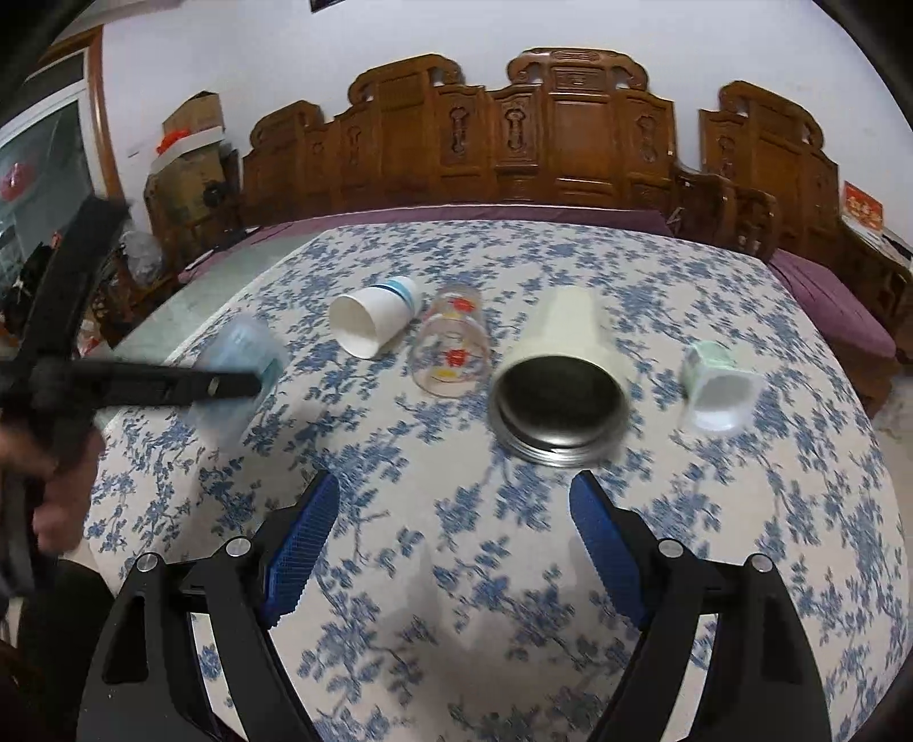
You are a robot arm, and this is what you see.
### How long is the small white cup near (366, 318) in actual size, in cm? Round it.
I'd say 10 cm.

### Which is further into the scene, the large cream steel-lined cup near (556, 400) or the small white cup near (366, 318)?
The small white cup is farther.

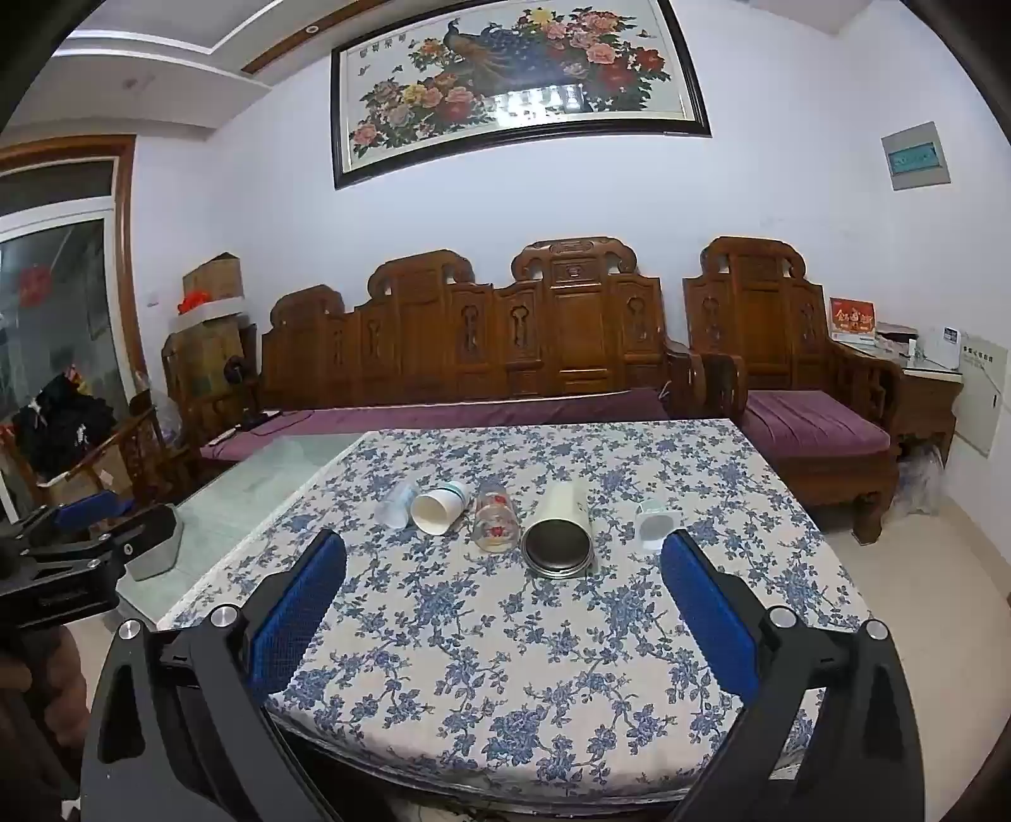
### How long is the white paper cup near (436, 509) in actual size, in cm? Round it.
I'd say 10 cm.

